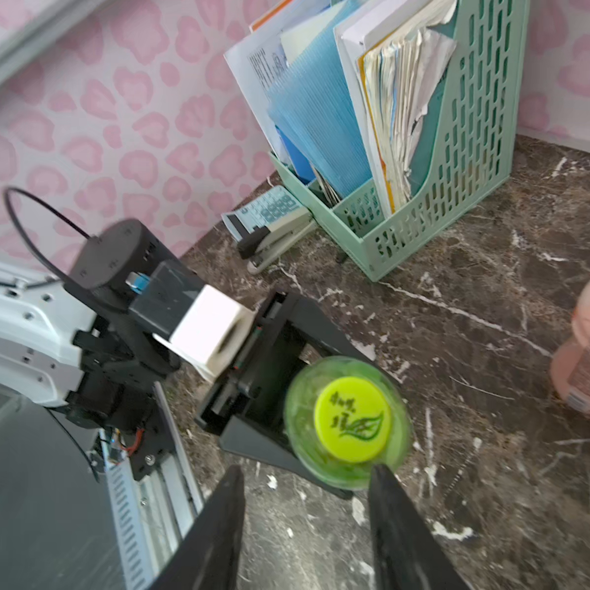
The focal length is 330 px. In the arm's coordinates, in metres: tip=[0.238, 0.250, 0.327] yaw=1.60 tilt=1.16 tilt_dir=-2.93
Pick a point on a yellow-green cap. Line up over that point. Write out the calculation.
Yellow-green cap: at (351, 408)
Spot straight below the gripper: (426, 547)
Gap right in the image ≈ 0.009 m (as if seen from straight overhead; perspective puts the point's pixel left of the landing spot)
Gap up in the image ≈ 0.028 m
Image right, in the arm's axes = (cos(yaw), sin(yaw)) = (cos(1.60), sin(1.60)) = (-0.029, 1.000)
Image up, in the arm's axes = (-sin(yaw), cos(yaw)) = (-1.000, -0.029)
Move = gap right · image right + gap up · image up = 0.009 · (-0.029, 1.000) + 0.028 · (-1.000, -0.029) = (-0.028, 0.008) m
Target = tip + move = (0.238, 0.250) + (-0.028, 0.008) = (0.210, 0.258) m
Distance to move = √((-0.028)² + 0.008²) = 0.029 m
Already lined up (within 0.02 m)? 0.029 ≥ 0.02, so no
